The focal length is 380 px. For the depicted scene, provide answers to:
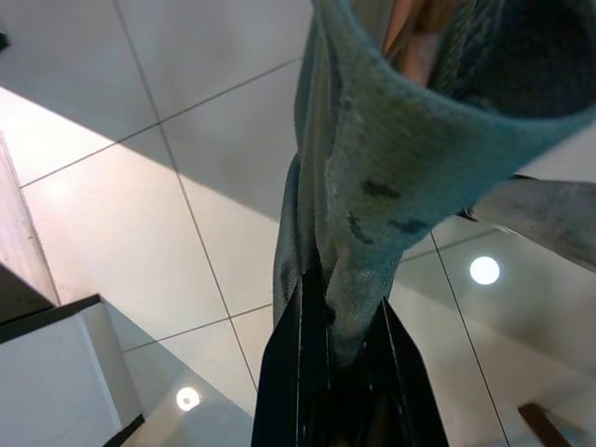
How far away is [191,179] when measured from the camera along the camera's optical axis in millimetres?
936

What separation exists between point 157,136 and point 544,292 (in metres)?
1.034

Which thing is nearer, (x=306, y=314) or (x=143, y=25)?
(x=306, y=314)

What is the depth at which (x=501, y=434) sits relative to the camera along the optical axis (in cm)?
95.5

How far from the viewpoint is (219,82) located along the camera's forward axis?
910 mm

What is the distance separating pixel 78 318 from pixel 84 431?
0.243m

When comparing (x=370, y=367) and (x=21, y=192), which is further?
(x=21, y=192)

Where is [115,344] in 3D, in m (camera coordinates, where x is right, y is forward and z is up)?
(-0.468, 0.941, -0.308)

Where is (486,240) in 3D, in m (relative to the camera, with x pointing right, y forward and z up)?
(0.458, 0.924, -0.047)

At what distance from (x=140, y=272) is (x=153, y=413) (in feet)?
1.249

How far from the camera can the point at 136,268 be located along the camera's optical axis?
0.967 meters

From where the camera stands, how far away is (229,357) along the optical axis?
3.152 feet

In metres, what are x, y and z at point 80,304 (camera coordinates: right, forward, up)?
(-0.525, 0.891, -0.198)

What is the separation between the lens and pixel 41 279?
989 millimetres

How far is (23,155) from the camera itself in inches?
38.24

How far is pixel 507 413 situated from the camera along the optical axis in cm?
95.5

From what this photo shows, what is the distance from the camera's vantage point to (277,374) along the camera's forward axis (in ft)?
0.221

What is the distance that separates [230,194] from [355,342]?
0.877 metres

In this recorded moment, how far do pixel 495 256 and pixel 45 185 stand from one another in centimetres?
116.3

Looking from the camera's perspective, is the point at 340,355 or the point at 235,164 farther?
the point at 235,164

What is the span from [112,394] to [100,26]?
895 millimetres
